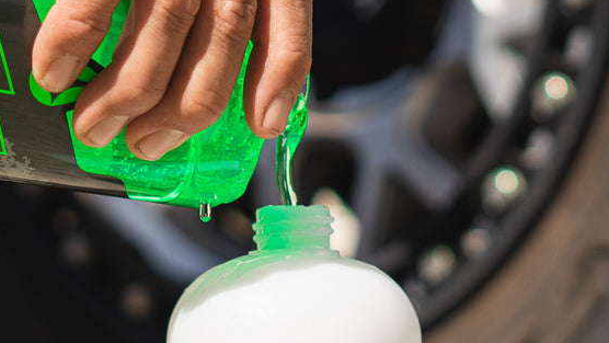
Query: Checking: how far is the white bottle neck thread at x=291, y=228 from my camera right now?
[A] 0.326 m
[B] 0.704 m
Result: B
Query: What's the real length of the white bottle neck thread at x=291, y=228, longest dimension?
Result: 0.026 m
